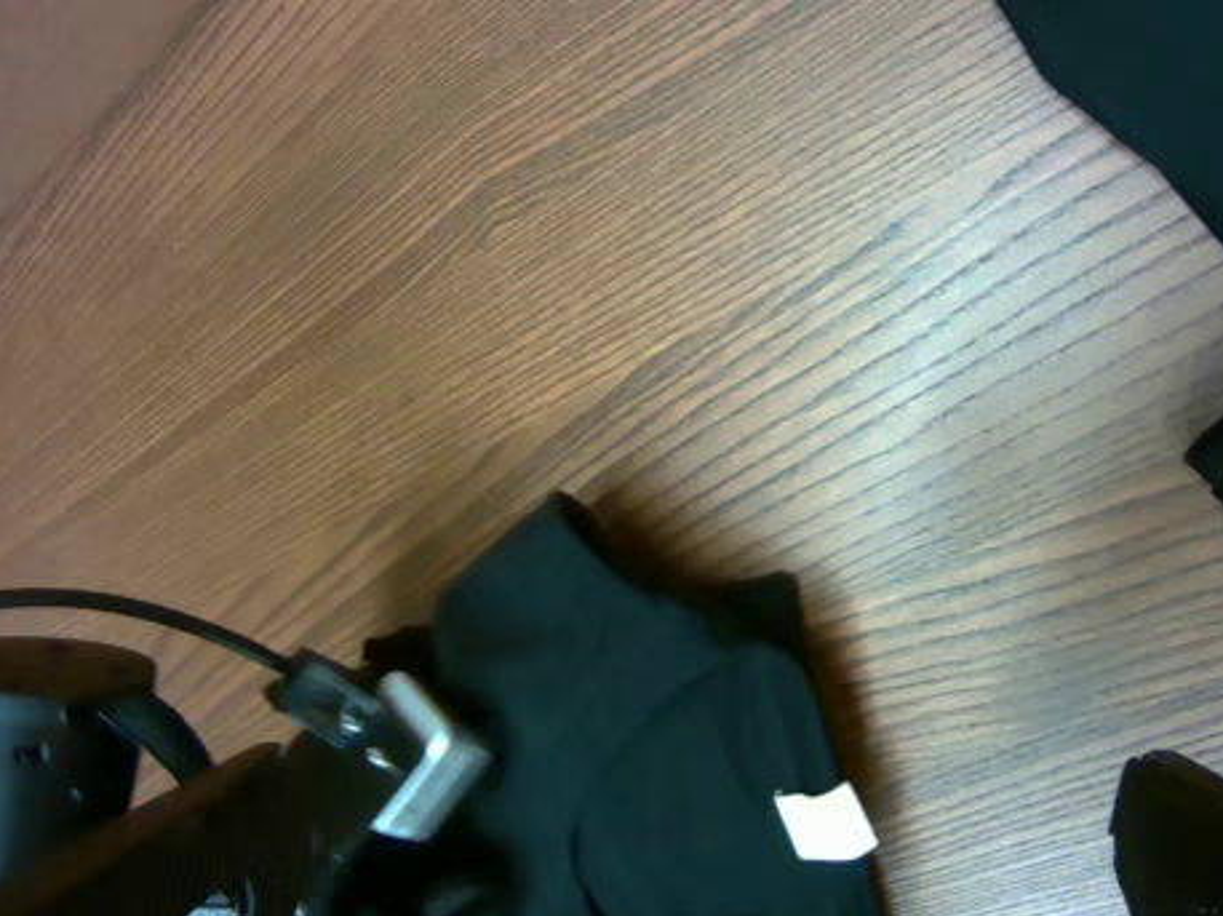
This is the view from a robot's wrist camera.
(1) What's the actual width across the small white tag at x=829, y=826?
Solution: 28mm
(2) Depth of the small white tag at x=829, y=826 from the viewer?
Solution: 314mm
